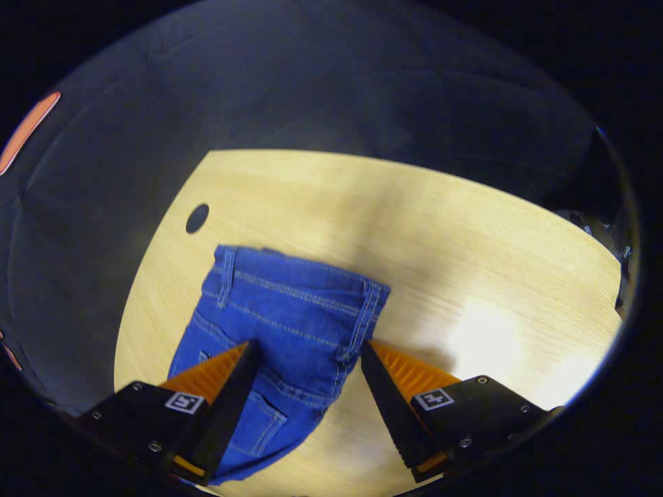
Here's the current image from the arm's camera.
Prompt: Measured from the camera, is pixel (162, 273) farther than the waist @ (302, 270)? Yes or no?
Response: yes

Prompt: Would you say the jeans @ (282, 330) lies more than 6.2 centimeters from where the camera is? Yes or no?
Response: yes

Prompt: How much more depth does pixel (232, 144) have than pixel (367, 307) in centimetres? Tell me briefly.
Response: Approximately 26.5 centimeters.

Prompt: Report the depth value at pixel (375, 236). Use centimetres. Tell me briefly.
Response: Close to 17.8 centimeters.

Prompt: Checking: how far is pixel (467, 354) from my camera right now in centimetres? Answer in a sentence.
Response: That's 11.5 centimeters.

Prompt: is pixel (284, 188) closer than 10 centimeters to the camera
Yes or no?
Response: no

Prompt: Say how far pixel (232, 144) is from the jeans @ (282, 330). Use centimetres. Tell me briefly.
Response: roughly 46.1 centimeters

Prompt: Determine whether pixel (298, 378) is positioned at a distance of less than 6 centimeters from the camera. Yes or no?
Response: no

